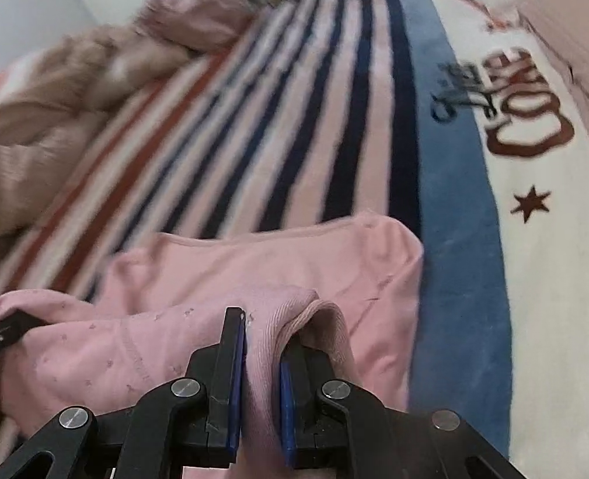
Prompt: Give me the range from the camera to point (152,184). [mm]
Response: 489

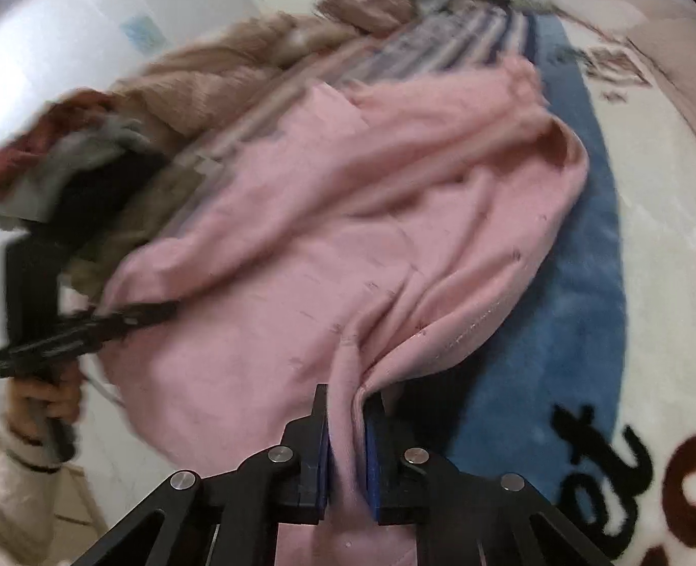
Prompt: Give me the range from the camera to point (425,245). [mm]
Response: 160

